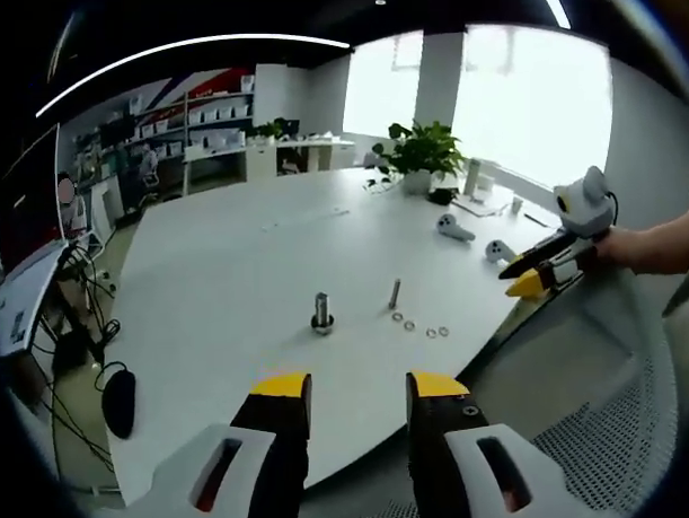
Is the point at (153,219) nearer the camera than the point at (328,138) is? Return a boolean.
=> true
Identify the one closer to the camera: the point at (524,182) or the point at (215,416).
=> point at (215,416)
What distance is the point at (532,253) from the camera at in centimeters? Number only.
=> 25.1
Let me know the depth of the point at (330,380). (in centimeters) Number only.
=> 29.0
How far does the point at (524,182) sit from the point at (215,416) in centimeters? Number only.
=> 281.7
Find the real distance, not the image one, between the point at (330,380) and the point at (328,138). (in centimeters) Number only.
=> 367.4
